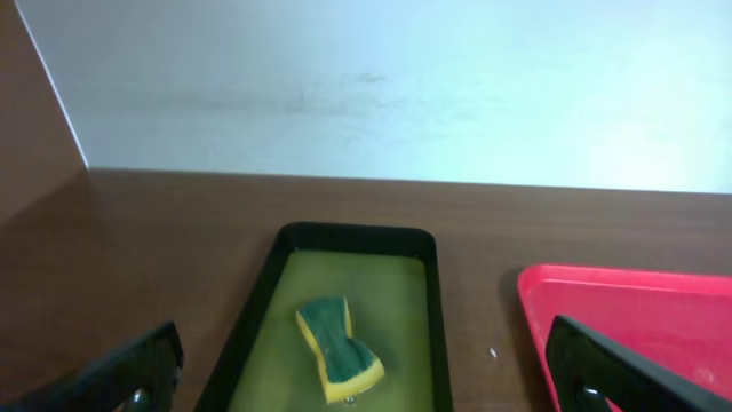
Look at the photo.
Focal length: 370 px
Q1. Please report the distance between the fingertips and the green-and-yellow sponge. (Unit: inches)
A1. 9.4 inches.

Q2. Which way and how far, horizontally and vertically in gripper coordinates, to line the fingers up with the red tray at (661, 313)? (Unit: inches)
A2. Right: 12.6 inches / down: 8.1 inches.

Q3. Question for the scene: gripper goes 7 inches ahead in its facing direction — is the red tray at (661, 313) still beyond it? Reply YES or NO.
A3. YES.

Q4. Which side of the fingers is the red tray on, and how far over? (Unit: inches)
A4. Right: 12.6 inches.

